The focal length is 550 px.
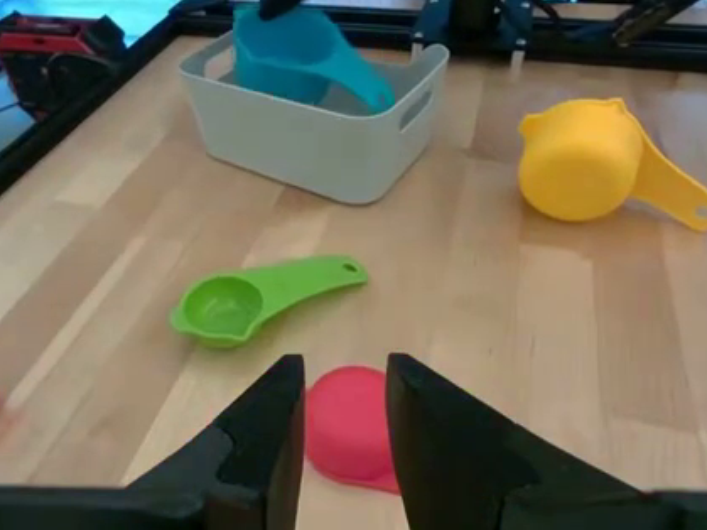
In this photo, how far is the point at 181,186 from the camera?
17.95 inches

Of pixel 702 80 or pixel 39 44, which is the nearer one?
pixel 702 80

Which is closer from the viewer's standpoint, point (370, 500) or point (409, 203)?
point (370, 500)

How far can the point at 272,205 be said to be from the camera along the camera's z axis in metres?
0.437

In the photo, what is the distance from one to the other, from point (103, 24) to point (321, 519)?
214.9cm

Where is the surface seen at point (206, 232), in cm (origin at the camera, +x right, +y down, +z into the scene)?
(-11.4, -2.5, 41.3)

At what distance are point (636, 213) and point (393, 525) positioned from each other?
303 millimetres

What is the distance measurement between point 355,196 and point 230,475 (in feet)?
1.236

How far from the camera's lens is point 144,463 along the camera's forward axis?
278mm

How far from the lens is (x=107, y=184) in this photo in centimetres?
45.7

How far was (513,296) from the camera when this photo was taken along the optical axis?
1.217 ft

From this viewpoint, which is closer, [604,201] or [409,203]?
[604,201]

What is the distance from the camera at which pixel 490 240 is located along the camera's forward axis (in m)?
0.409

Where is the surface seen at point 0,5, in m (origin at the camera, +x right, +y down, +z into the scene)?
(-2.103, -1.550, 3.053)

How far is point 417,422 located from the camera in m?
0.084

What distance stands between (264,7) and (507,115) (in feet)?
0.803

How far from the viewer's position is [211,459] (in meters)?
0.062

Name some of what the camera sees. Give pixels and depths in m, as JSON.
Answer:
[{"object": "red cup", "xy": [348, 424], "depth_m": 0.270}]
